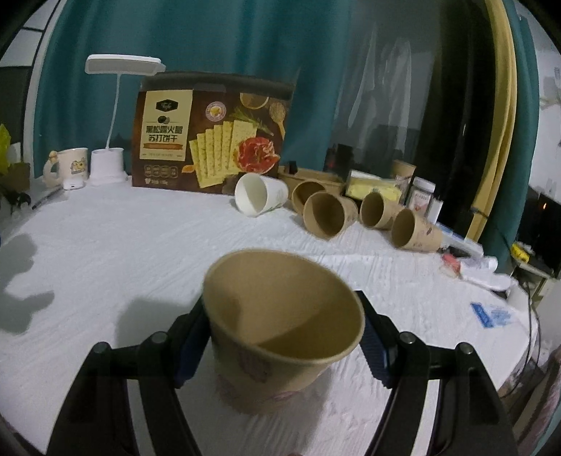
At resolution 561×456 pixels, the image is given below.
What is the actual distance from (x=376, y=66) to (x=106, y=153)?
107.8 cm

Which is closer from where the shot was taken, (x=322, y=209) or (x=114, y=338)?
(x=114, y=338)

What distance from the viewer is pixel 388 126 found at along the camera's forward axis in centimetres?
86.9

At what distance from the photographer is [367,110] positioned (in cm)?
82.9

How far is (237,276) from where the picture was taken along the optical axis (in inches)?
3.79

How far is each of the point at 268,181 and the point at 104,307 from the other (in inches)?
11.75

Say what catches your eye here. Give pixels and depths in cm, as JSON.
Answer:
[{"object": "brown paper cup", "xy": [279, 317], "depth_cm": 10.2}, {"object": "white tablecloth", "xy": [134, 252], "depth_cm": 20.7}]

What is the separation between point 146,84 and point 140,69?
6.3cm

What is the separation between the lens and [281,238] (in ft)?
1.037

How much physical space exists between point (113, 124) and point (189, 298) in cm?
54.8

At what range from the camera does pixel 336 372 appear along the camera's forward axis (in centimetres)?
13.0

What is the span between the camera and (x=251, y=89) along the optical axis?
35.8 centimetres

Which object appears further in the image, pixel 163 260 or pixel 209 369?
pixel 163 260

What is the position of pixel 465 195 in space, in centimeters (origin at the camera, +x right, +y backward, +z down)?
(78.5, -68.5, -14.3)

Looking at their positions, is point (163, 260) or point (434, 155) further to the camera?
point (434, 155)

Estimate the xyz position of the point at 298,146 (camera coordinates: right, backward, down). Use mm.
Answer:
(41, -488, -190)

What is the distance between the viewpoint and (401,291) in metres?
0.237

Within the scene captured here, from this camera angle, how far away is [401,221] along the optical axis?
0.357 meters
